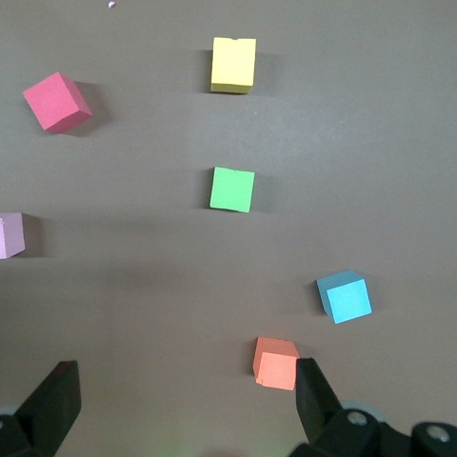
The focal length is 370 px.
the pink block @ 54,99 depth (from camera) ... 52 centimetres
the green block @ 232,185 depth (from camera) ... 55 centimetres
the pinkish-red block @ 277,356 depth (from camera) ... 59 centimetres
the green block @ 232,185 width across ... 6 centimetres
